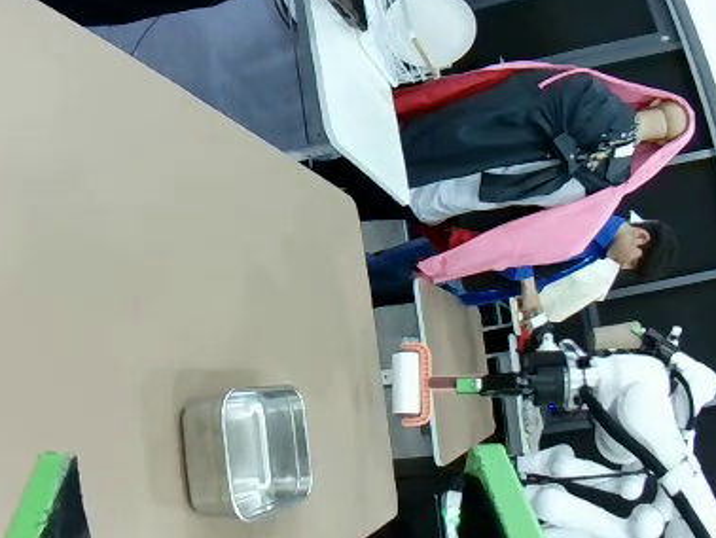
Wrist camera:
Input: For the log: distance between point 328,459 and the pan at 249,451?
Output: 29.9 cm
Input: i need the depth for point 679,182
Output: 454.9 cm
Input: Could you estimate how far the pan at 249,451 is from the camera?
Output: 66.3 cm
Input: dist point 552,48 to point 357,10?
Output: 377.2 cm
